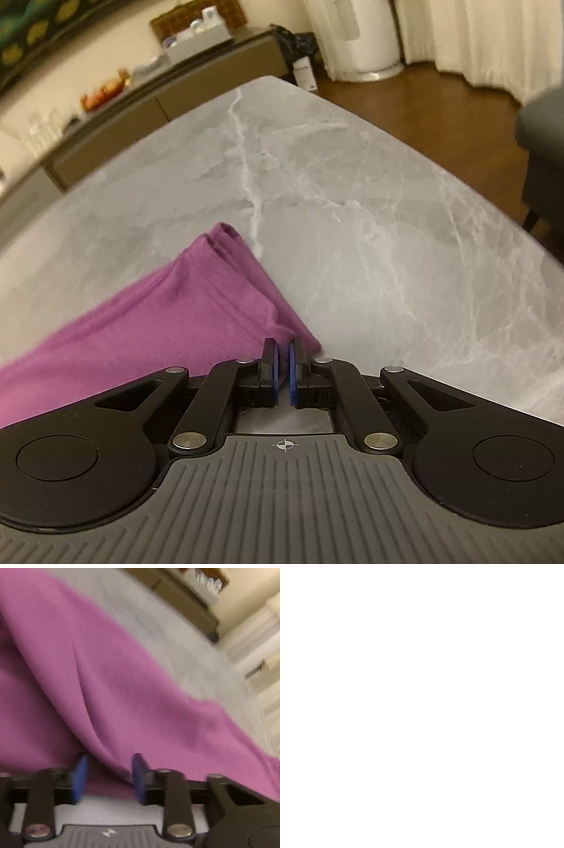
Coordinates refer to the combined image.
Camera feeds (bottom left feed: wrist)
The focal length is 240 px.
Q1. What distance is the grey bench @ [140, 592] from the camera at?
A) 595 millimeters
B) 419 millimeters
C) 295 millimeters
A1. A

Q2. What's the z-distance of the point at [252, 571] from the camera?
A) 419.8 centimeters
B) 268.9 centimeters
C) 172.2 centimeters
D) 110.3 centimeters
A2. C

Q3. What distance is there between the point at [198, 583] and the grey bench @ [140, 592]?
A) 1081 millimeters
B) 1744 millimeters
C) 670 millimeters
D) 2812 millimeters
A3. A

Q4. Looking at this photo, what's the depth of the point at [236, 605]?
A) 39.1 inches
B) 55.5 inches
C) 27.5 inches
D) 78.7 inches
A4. D

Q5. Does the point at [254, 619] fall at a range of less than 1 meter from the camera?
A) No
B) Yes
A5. A

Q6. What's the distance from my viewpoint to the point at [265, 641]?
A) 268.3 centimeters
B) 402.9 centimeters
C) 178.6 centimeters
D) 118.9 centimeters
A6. C

